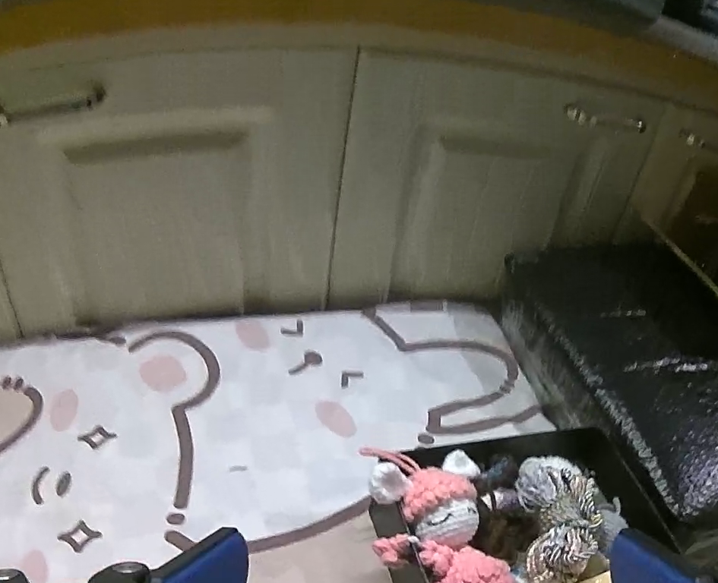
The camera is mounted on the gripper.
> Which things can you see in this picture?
Cabinets with handles, a cartoon-print mat, a black tray, a pink crocheted doll, greyish yarn, a shiny black boxy object and blue gripper tips.
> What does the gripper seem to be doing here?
It seems to be reaching toward the black tray, perhaps to pick up or put down one of the soft items, though it isn't clear which.
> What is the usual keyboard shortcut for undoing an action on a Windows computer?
Ctrl+Z
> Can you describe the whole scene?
A pale mat printed with cartoon animal faces lies in front of cream-coloured cabinets with metal handles. A black tray holding a pink crocheted doll and bundles of greyish yarn sits on it, next to a larger shiny black object on the right. Two dark blue gripper tips show at the bottom edge.
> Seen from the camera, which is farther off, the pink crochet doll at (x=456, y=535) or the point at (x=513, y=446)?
the point at (x=513, y=446)
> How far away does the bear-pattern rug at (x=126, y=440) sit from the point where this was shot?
45.4 centimetres
